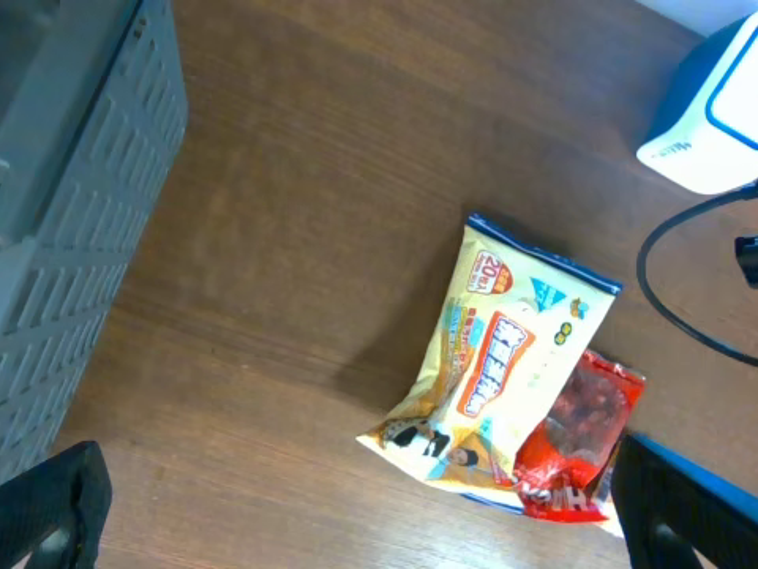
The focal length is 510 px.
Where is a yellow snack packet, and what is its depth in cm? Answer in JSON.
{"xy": [526, 302], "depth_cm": 41.5}
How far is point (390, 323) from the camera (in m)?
0.438
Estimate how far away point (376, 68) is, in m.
0.434
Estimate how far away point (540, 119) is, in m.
0.456
